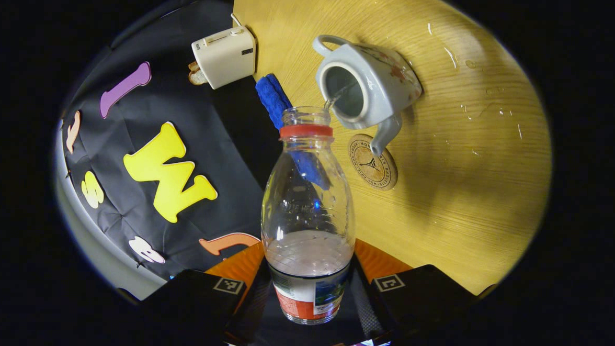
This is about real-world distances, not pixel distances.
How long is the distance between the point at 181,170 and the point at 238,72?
0.407 meters

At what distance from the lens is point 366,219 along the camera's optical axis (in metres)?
0.354

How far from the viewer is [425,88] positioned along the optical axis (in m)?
0.089

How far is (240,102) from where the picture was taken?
483mm

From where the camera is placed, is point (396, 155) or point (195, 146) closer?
point (396, 155)

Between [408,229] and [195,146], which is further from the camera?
[195,146]

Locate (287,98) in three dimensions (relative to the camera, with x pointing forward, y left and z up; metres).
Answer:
(0.346, 0.046, 0.192)

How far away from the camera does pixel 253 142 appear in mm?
524

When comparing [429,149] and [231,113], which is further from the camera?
[231,113]

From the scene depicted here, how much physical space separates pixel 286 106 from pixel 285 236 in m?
0.337

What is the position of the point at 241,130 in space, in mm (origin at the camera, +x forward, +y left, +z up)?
(503, 216, 157)

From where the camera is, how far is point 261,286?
75mm

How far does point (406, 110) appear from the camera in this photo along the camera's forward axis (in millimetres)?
120

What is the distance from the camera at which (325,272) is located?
3.12 inches

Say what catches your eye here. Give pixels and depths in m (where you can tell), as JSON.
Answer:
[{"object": "white teapot", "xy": [374, 88], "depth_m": 0.068}, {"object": "clear water bottle", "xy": [307, 209]}, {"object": "round cork coaster", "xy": [373, 162], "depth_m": 0.209}]

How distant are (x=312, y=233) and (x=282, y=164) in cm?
4.5

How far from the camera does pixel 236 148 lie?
1.670 feet
